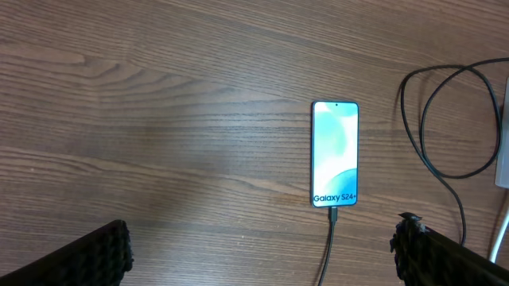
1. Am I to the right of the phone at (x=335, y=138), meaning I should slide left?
No.
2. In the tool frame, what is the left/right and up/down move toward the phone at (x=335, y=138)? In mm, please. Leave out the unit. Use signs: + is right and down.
120, 91
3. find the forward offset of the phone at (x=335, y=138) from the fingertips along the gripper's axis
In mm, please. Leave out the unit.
280
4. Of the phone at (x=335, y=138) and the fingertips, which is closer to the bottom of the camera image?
The fingertips.
